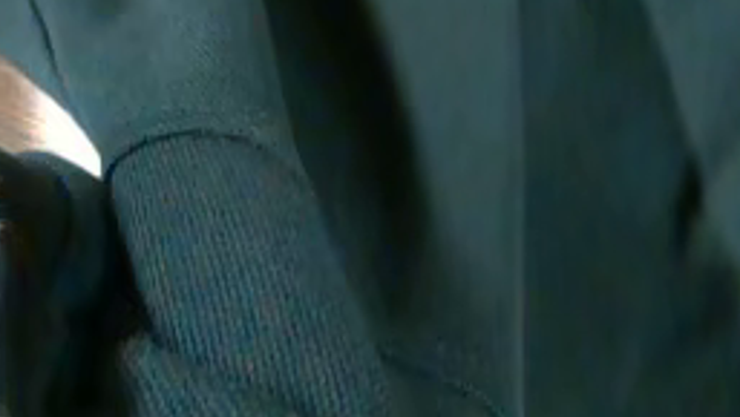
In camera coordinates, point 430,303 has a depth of ten inches.
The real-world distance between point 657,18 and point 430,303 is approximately five inches.
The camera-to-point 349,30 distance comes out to eleven inches.
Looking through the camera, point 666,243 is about eleven inches away.
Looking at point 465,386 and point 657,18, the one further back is point 657,18.
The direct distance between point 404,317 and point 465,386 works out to one inch.
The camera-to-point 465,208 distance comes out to ten inches.
